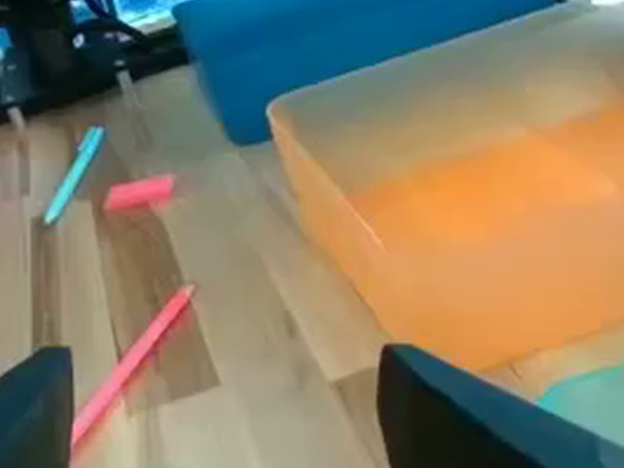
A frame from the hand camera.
what depth is the surface at [575, 455] at
A. 41.5 centimetres
B. 13.6 centimetres
C. 7.8 centimetres
D. 23.7 centimetres
-> C.
Order the surface at [100, 464] and the surface at [38, 325] by distance to the camera: which is closest?
A. the surface at [100, 464]
B. the surface at [38, 325]
-> A.
Of the surface at [368, 78] and the surface at [613, 346], which one is farther from the camera?
A. the surface at [368, 78]
B. the surface at [613, 346]
-> A.
Calculate the distance from the surface at [368, 78] to the surface at [100, 464].
A. 16.3 centimetres
B. 26.0 centimetres
C. 41.5 centimetres
-> B.
Could you tell me how far apart the surface at [575, 455] and the surface at [38, 325] really are?
A. 19.9 centimetres
B. 69.0 centimetres
C. 37.1 centimetres
D. 128.4 centimetres
-> C.
